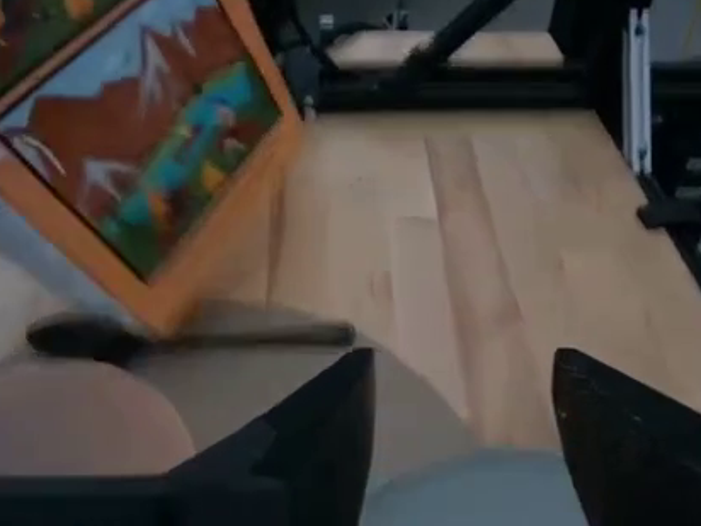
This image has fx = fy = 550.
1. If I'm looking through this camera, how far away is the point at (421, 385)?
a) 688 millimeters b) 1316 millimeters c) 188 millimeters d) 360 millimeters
d)
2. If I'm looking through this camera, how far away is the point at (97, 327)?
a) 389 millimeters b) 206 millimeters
a)
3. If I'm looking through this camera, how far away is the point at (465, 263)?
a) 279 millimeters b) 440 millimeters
b)
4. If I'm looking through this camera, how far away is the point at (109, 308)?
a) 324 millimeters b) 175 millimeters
a)
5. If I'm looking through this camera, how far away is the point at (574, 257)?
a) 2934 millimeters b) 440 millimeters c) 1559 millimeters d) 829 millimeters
b)
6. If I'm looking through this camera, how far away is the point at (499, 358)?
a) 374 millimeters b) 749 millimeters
a)
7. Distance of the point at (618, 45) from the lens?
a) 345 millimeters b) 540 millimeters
b)
